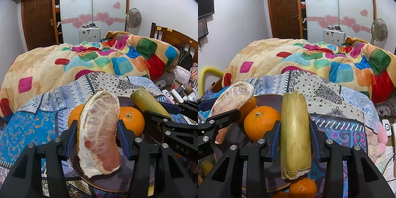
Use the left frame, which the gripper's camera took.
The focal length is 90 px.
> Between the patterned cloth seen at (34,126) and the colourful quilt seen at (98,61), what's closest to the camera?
The patterned cloth is closer to the camera.
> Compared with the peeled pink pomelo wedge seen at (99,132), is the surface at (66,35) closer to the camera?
No.
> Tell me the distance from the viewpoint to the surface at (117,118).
I'd estimate 11.8 cm.
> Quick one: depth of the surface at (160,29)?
About 87.0 cm from the camera.
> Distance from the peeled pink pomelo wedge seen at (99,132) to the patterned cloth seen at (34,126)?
Roughly 17.0 cm.
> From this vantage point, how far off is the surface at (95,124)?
The camera is 10.3 cm from the surface at (95,124).
